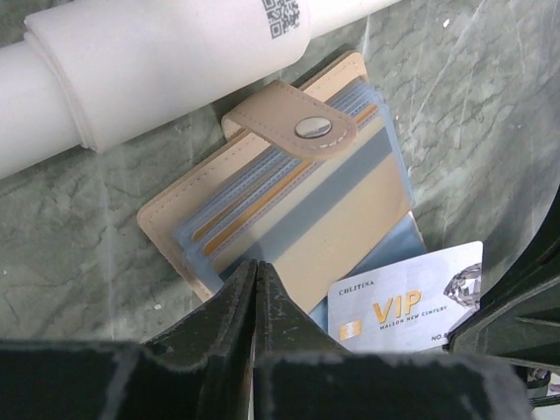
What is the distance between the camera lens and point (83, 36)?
0.089 metres

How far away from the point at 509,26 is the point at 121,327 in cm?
23.2

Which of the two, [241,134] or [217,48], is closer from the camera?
[217,48]

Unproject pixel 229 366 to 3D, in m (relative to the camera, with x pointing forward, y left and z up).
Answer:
(0.074, 0.009, -0.028)

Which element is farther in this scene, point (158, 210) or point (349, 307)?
point (349, 307)

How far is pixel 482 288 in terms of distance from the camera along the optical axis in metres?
0.287

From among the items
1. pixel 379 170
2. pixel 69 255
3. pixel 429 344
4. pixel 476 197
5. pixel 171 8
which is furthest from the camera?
pixel 476 197

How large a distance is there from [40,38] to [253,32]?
1.92 inches

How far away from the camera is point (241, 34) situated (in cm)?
10.7

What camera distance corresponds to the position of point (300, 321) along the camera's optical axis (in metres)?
0.090

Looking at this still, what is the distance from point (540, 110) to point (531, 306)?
0.415 ft

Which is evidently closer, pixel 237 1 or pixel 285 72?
pixel 237 1

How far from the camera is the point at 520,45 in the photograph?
0.232m

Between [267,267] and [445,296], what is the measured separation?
11.9 cm

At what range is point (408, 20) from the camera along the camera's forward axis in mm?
181

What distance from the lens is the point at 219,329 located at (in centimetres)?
8.6

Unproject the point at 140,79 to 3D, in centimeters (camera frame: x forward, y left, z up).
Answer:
(9.8, 3.2, 3.0)

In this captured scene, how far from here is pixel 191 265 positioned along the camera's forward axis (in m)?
0.140

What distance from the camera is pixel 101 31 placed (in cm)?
9.1

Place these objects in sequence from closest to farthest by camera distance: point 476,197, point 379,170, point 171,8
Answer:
1. point 171,8
2. point 379,170
3. point 476,197

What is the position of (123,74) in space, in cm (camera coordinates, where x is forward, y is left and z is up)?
(9.5, 3.5, 3.0)

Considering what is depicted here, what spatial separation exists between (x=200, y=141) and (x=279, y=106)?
0.108 feet

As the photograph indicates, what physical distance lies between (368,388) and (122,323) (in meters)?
0.133
